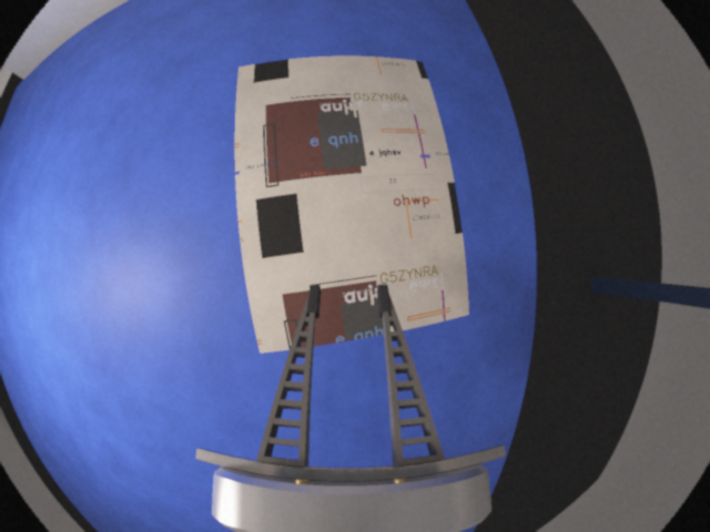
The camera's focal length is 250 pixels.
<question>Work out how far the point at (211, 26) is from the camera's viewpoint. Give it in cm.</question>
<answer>approximately 17.8 centimetres</answer>
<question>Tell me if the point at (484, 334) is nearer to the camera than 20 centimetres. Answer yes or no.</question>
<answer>no</answer>
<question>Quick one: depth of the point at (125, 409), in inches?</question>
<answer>approximately 7.2 inches</answer>
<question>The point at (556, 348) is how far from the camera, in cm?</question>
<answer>approximately 112.2 centimetres</answer>
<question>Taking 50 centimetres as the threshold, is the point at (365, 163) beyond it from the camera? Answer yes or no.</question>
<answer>no</answer>
